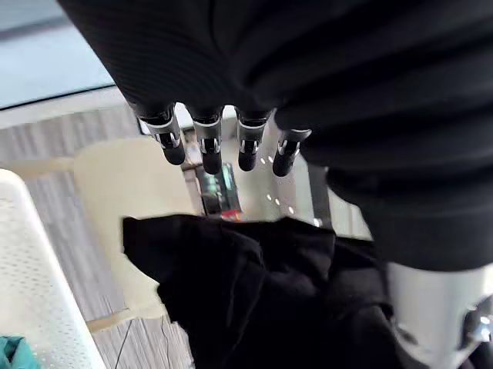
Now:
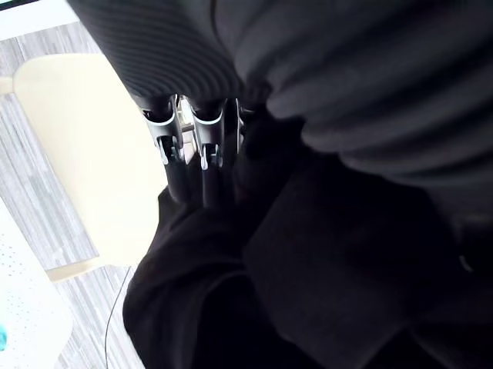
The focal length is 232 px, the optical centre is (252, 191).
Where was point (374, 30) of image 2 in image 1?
on the gripper
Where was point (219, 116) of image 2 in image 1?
on the gripper
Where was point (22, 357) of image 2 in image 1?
out of view
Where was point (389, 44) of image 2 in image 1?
on the gripper
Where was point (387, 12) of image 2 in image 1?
on the gripper
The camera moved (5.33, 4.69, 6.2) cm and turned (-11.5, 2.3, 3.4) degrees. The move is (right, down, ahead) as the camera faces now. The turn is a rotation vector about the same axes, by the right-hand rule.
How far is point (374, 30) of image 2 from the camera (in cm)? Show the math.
In image 1: it moves with the camera, so can't triangulate
Depth ≈ 4.8 cm
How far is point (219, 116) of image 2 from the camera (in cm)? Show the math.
In image 1: it moves with the camera, so can't triangulate
Depth ≈ 11.4 cm
